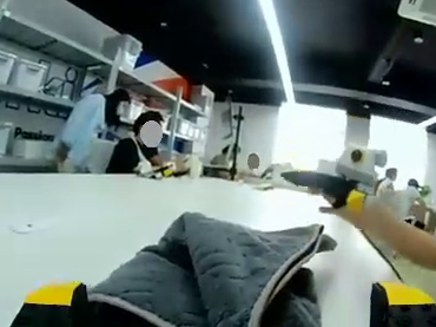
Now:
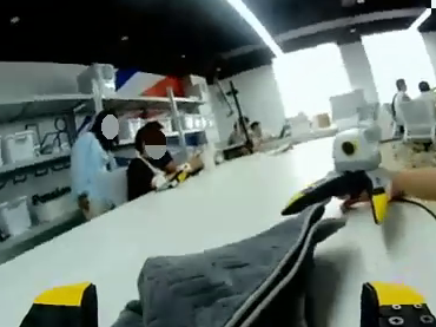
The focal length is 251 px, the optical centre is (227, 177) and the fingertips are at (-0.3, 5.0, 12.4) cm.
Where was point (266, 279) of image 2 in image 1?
[299, 250]
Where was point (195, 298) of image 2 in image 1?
[243, 248]
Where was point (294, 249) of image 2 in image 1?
[312, 241]
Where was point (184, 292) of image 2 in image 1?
[235, 241]
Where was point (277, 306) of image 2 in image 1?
[301, 275]
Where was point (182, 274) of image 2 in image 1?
[230, 229]
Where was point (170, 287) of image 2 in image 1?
[223, 234]
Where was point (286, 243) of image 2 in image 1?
[302, 238]
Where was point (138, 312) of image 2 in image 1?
[160, 254]
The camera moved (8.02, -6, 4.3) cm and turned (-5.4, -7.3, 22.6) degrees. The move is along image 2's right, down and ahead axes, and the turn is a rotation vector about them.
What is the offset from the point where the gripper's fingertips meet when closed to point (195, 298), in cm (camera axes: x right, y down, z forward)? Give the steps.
In image 1: (243, 248)
Lens distortion: noticeable, but triangulation still works here
With the camera's turn undone = (243, 248) rotated by (5.4, 7.3, -22.6) degrees = (296, 207)
Parallax in x = 296 − 195 = 101 px
Pixels from centre = 296 − 227 = 69 px
Depth = (focal length × move right − pixels from centre × move ahead) / parallax = (251 × 8.02 − 69 × 4.3) / 101 = (2013.02 − 296.7) / 101 = 1716.32 / 101 = 17.0 cm
Right of the camera ≈ -2.4 cm
Down from the camera ≈ 9.0 cm
Offset = (right, down, depth) − fingertips = (-2.4, 9.0, 17.0) − (-0.3, 5.0, 12.4) = (-2.1, 4.0, 4.6) cm
If I closed now, would that point be between the fingertips? no
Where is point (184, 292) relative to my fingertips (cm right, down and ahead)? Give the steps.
In image 1: (235, 241)
Lens distortion: noticeable, but triangulation still works here
With the camera's turn undone = (235, 241) rotated by (5.4, 7.3, -22.6) degrees = (286, 204)
Parallax in x = 286 − 184 = 102 px
Pixels from centre = 286 − 227 = 59 px
Depth = (focal length × move right − pixels from centre × move ahead) / parallax = (251 × 8.02 − 59 × 4.3) / 102 = (2013.02 − 253.7) / 102 = 1759.32 / 102 = 17.2 cm
Right of the camera ≈ -3.3 cm
Down from the camera ≈ 8.6 cm
Offset = (right, down, depth) − fingertips = (-3.3, 8.6, 17.2) − (-0.3, 5.0, 12.4) = (-3.0, 3.6, 4.8) cm
If I closed now, would that point be between the fingertips? no
